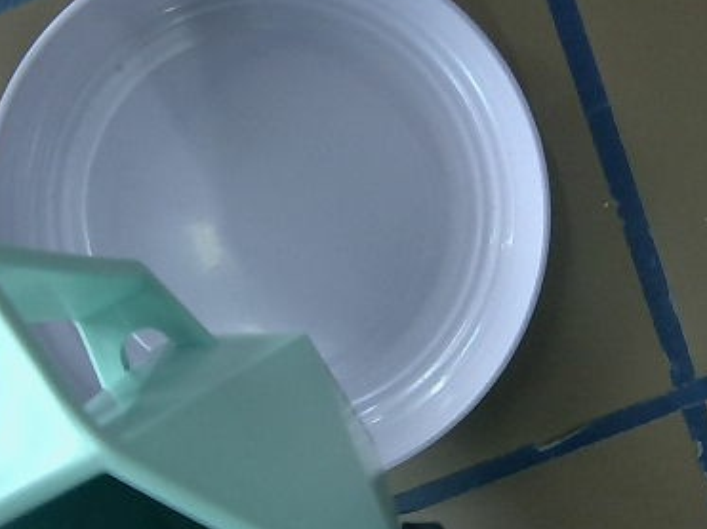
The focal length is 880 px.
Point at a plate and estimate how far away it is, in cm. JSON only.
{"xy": [265, 117], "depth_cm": 32.4}
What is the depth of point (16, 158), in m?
0.31
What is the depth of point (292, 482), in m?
0.14
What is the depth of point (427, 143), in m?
0.33
